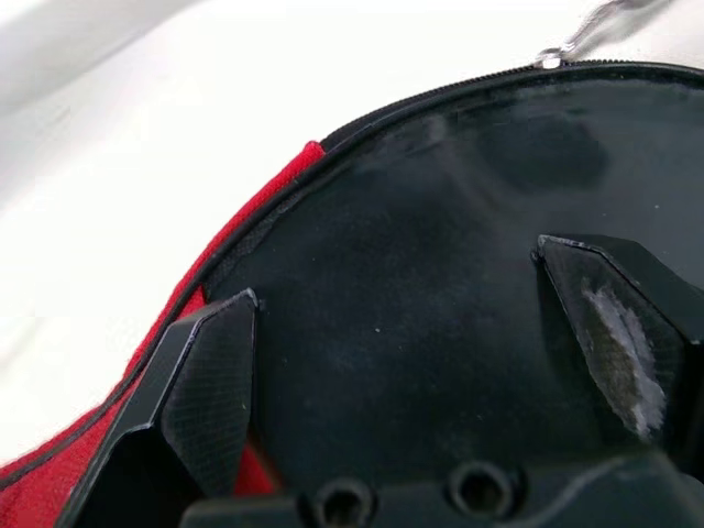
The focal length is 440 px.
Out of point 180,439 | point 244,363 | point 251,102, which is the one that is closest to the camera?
point 180,439

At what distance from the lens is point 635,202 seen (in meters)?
0.098

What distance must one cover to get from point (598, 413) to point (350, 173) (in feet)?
0.240

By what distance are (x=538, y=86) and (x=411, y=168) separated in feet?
0.128

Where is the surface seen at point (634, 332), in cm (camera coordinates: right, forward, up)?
(4.3, 6.4, -1.0)

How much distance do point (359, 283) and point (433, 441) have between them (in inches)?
1.44

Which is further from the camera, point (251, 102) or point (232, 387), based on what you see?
point (251, 102)

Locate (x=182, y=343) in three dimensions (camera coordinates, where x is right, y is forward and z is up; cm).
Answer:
(-2.6, 6.9, -1.3)

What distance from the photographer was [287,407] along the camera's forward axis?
8.9cm

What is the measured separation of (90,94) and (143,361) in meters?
0.123

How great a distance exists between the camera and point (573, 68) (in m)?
0.108

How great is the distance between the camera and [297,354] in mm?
93

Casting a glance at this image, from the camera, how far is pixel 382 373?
0.302 ft

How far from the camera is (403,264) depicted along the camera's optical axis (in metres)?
0.100

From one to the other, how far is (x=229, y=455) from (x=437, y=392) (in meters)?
0.043

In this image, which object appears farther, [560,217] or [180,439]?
[560,217]

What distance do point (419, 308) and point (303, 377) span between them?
0.097 feet

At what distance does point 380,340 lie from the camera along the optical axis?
9.5cm

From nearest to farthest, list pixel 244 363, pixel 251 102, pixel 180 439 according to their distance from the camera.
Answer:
pixel 180 439 → pixel 244 363 → pixel 251 102

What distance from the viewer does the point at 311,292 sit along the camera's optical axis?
0.098m

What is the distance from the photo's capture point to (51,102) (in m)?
0.167

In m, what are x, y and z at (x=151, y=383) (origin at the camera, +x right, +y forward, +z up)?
(-0.028, 0.063, -0.017)
